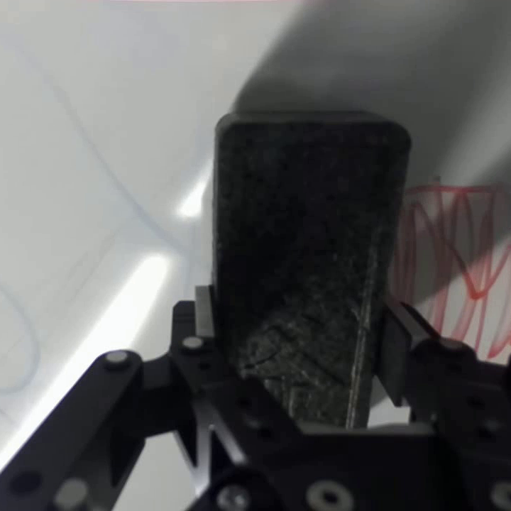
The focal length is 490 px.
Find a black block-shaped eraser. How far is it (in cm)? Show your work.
Position in the image: (306, 233)
Edges: (213, 253), (387, 274)
Apparent size = √((387 - 213)² + (274 - 253)²) = 175 px
Physical size ≈ 5.0 cm
Distance = focal length · physical size / apparent size = 490 · 5.0 / 175 = 14.0 cm
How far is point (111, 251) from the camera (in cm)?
18.4
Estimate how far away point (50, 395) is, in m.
0.22
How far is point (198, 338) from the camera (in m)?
0.13
